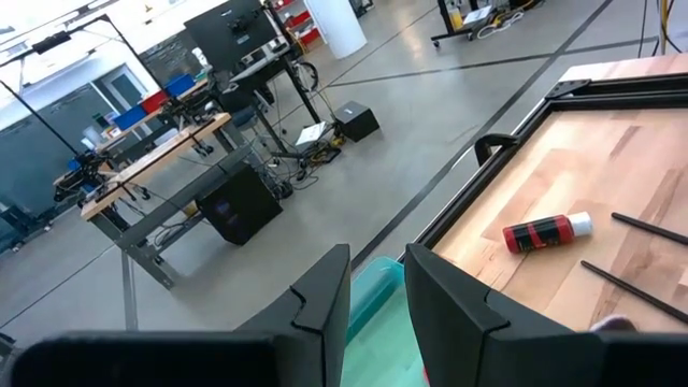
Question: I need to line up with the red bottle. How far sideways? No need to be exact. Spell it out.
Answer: Right twenty-four centimetres.

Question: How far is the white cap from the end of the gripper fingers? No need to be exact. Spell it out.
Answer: Forty-one centimetres.

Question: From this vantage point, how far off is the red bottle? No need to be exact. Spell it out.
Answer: Forty-two centimetres.

